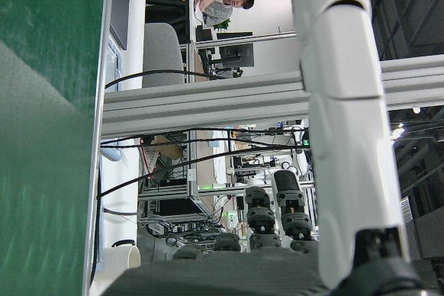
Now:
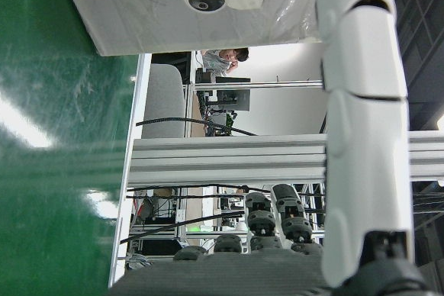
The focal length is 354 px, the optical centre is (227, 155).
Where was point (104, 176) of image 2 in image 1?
[71, 116]
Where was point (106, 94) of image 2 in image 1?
[64, 39]
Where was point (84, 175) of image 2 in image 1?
[45, 112]
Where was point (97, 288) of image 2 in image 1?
[74, 216]
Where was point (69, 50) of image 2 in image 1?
out of view
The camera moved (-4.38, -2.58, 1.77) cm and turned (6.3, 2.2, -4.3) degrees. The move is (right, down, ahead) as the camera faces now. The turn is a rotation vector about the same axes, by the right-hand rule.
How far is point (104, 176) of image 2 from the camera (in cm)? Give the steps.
Same point in image 1: (71, 116)
Lens distortion: small
Without the rotation = (71, 116) rotated by (-6.3, -2.2, 4.3) degrees = (58, 143)
Disparity in x = 58 - 104 = -46 px
Pixels from centre = 58 - 227 = -169 px
Depth = (focal length * move right - pixels from centre * move ahead) / disparity = (354 * (-4.38) - (-169) * 1.77) / (-46) = (-1550.52 - (-299.13)) / (-46) = -1251.39 / (-46) = 27.2 cm
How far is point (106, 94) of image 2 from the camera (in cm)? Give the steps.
Same point in image 1: (64, 39)
Lens distortion: small
Without the rotation = (64, 39) rotated by (-6.3, -2.2, 4.3) degrees = (60, 67)
Disparity in x = 60 - 106 = -46 px
Pixels from centre = 60 - 227 = -167 px
Depth = (focal length * move right - pixels from centre * move ahead) / disparity = (354 * (-4.38) - (-167) * 1.77) / (-46) = (-1550.52 - (-295.59)) / (-46) = -1254.93 / (-46) = 27.3 cm
